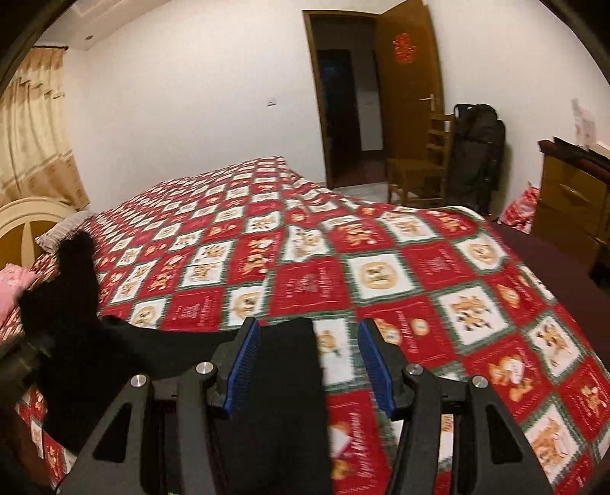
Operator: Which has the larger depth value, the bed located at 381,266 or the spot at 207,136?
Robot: spot at 207,136
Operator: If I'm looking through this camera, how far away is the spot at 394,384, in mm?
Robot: 69
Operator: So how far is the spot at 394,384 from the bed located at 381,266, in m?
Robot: 0.249
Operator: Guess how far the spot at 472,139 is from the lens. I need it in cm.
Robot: 110.3
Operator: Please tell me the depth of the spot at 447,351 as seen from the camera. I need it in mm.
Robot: 188
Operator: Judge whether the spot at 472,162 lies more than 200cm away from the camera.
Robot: No.
